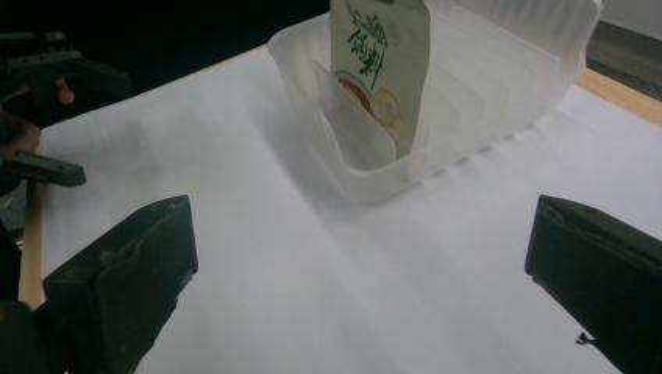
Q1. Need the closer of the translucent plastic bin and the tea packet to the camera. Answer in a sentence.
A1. Of the tea packet and the translucent plastic bin, the one nearer the lens is the tea packet.

